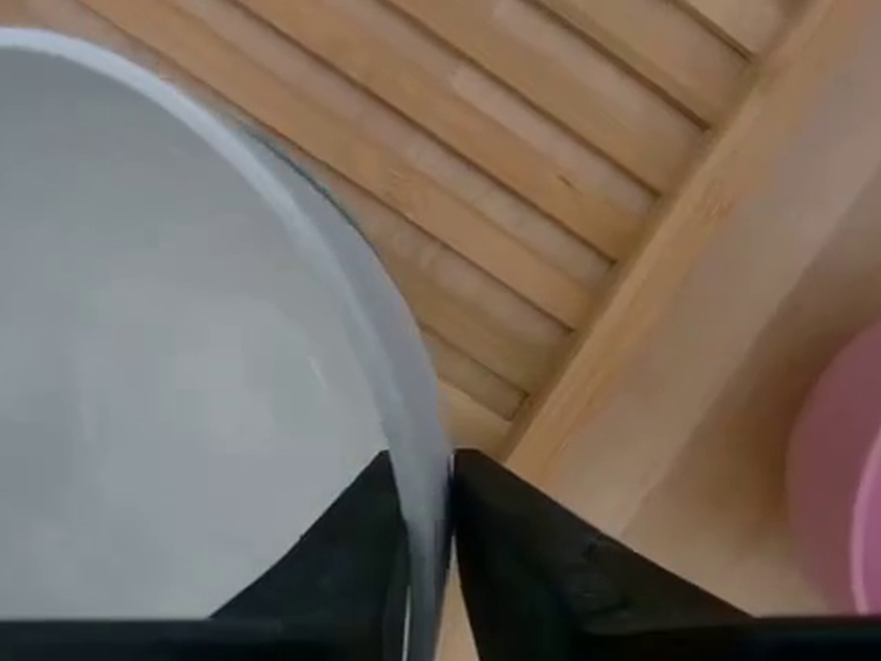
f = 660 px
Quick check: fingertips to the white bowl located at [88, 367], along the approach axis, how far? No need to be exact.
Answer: 5 cm.
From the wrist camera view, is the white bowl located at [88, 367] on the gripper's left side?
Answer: Yes.
